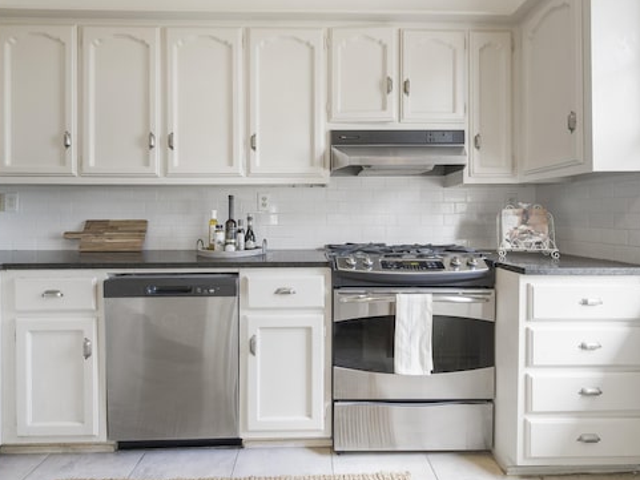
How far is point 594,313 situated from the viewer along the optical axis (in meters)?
1.97

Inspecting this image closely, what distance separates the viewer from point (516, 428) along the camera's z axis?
2.03 meters

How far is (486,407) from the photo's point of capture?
2243mm

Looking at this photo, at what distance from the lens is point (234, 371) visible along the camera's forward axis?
2.22 meters

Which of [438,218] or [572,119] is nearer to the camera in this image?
[572,119]

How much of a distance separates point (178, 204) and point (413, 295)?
1.54 meters

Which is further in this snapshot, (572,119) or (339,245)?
(339,245)

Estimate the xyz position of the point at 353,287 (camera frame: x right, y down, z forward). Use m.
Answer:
(0.16, 0.23, 2.21)

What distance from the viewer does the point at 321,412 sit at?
2252 millimetres

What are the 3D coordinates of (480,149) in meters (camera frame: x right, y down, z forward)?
(0.90, -0.51, 2.55)

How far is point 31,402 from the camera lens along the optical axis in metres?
2.22

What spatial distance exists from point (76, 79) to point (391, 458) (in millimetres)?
2540

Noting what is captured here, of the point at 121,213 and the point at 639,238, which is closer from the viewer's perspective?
the point at 639,238

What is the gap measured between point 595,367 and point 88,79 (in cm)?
286

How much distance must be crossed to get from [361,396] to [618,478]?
117 cm

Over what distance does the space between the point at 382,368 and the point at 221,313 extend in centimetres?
82

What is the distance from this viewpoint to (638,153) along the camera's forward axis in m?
1.95

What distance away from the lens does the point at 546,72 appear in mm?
2272

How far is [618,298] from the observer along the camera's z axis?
1.97 metres

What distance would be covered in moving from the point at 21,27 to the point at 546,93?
277 centimetres

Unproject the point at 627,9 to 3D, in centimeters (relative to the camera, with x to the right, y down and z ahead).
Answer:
(132, -99, 194)
